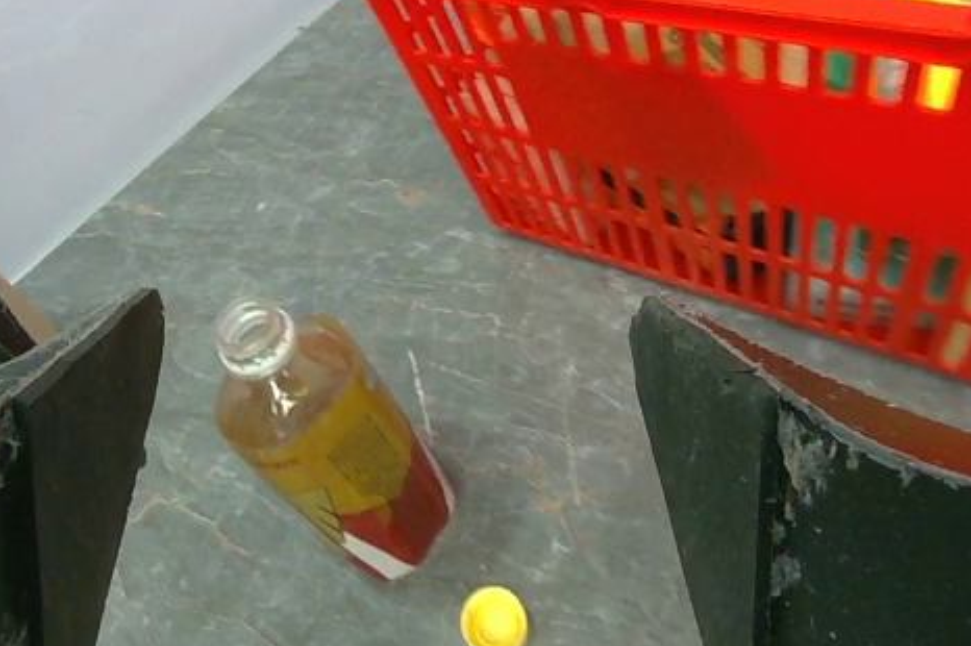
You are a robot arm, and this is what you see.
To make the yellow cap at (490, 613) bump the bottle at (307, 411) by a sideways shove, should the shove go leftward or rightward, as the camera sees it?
leftward

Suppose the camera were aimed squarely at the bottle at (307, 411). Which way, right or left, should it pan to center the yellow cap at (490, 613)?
right

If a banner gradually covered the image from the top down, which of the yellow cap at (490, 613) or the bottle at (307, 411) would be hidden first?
the bottle

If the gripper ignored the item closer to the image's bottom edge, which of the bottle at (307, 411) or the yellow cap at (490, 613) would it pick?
the bottle

